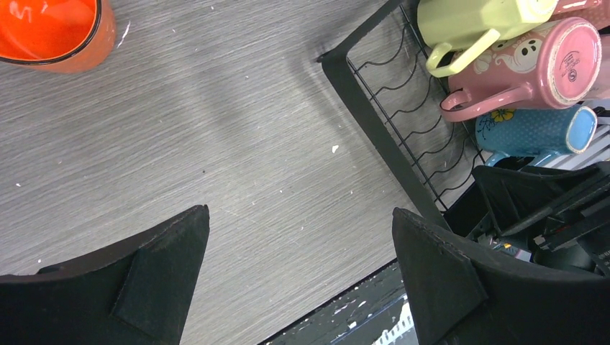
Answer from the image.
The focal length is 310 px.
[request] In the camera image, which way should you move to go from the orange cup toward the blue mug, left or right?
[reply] right
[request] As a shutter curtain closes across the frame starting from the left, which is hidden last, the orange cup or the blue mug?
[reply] the blue mug
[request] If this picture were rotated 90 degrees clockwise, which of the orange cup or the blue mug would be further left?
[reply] the blue mug
